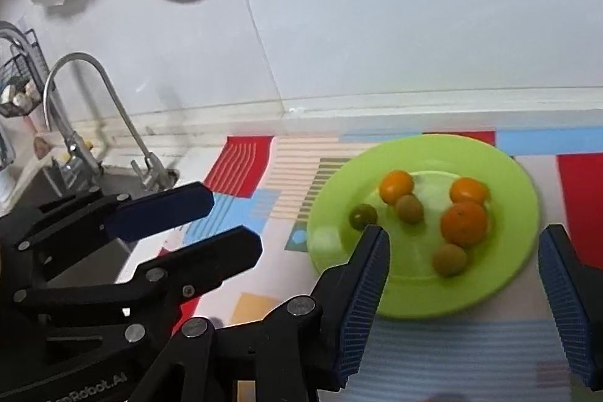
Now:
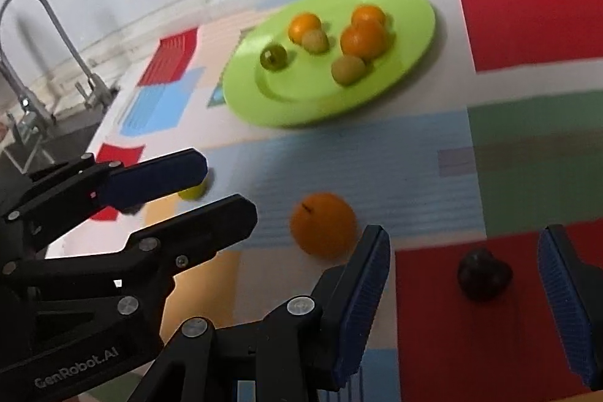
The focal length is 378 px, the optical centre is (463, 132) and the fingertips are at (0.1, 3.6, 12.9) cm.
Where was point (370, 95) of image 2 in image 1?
[472, 299]
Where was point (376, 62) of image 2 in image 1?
[475, 248]
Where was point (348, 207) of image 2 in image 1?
out of view
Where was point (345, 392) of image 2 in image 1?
out of view
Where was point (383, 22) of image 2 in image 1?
[482, 202]
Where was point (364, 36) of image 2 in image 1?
[464, 220]
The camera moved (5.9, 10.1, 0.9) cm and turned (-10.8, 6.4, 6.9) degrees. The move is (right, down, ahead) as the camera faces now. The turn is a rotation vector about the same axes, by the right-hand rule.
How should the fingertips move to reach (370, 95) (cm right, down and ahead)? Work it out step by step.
Match in image 1: (472, 299)
Lens distortion: too large to triangulate
Depth ≈ 27.8 cm
Right of the camera ≈ -7.0 cm
Down from the camera ≈ -2.7 cm
From the fingertips = (right, down, depth) − fingertips = (-7.0, -2.7, 27.8) − (0.1, 3.6, 12.9) = (-7.1, -6.3, 14.9) cm
Would closing now pinch that exact spot? no
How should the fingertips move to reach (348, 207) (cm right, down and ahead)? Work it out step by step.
Match in image 1: out of view, so can't triangulate
Depth ≈ 21.2 cm
Right of the camera ≈ -6.8 cm
Down from the camera ≈ 4.4 cm
From the fingertips = (right, down, depth) − fingertips = (-6.8, 4.4, 21.2) − (0.1, 3.6, 12.9) = (-6.9, 0.8, 8.3) cm
Would closing now pinch that exact spot? no
